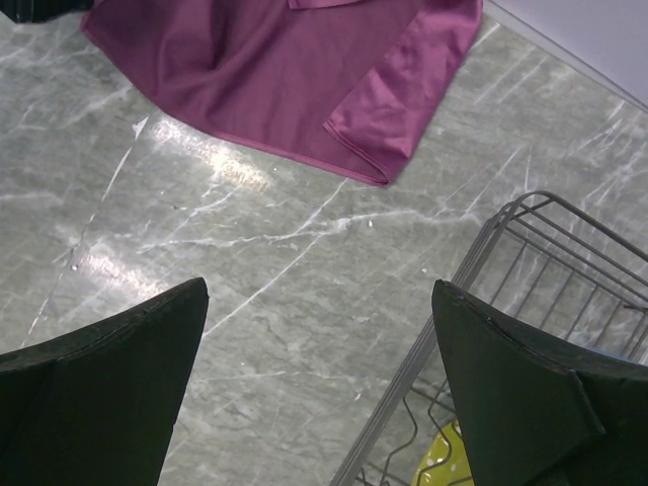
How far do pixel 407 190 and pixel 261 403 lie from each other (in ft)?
0.903

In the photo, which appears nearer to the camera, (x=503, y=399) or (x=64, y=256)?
(x=503, y=399)

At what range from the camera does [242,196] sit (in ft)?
1.370

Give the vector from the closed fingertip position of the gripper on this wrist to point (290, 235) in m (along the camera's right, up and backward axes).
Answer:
(-0.039, 0.024, -0.271)

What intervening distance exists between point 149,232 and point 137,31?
204 mm

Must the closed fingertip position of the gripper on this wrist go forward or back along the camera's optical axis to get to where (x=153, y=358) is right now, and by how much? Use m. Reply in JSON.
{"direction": "back", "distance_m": 0.041}

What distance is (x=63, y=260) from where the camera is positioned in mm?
412

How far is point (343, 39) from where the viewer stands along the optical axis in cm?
41.7

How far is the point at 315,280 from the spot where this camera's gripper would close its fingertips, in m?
0.275

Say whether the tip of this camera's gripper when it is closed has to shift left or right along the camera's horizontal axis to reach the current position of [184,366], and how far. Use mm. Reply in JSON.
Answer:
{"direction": "left", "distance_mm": 43}

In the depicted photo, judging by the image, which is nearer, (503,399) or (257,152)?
(503,399)

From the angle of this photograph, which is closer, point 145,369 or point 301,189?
point 145,369

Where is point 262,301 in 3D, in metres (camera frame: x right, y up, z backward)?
(-0.073, -0.064, -0.421)

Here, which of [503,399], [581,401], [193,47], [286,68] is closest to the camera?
[581,401]

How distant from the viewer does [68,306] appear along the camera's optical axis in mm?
413

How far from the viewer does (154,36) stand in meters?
0.397

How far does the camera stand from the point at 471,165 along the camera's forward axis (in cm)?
42.6

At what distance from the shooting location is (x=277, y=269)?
42.1 centimetres

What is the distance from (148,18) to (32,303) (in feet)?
1.040

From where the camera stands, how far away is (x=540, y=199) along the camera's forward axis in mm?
428

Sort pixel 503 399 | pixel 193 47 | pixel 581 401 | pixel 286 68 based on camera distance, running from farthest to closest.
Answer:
pixel 286 68 → pixel 193 47 → pixel 503 399 → pixel 581 401

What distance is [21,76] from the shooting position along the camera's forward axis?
40.6cm

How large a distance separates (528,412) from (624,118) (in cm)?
48.1

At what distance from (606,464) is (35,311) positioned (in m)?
0.500

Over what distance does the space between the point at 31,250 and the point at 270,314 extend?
0.845 feet

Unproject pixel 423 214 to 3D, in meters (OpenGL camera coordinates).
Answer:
(0.098, 0.028, -0.425)

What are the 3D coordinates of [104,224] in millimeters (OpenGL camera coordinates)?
(-237, 17, -413)
